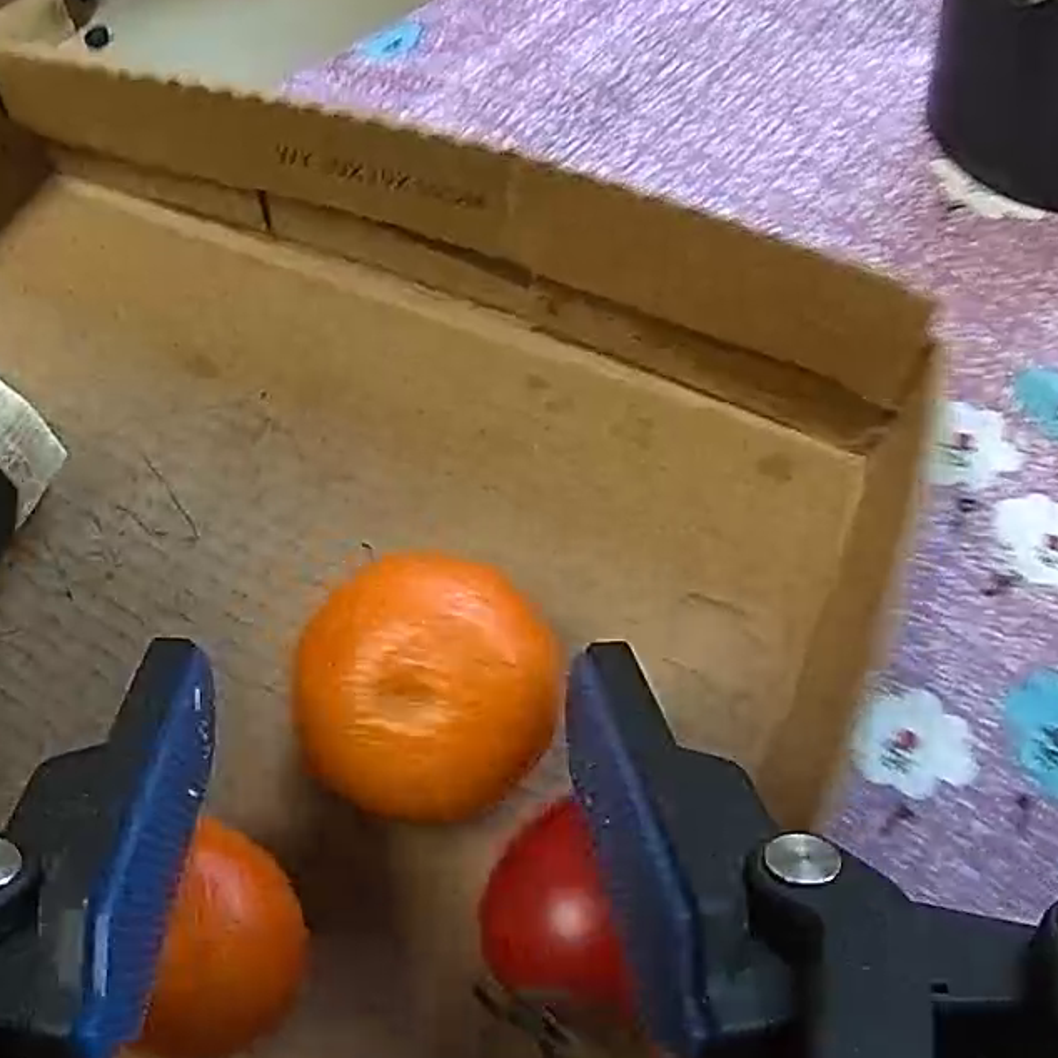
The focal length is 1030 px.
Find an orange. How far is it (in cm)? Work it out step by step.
Position in the image: (424, 673)
Opposite edges: (414, 819), (438, 555)
Size in pixels = sqrt((438 - 414)^2 + (819 - 555)^2) = 265 px
Real size: about 3.5 cm
Distance from the camera = focal length * real size / size in pixels = 1030 * 3.5 / 265 = 13.6 cm
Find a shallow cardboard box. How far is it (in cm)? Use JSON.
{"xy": [304, 342], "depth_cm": 19.4}
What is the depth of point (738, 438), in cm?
16.9
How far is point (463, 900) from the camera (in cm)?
13.3
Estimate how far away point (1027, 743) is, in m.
0.132
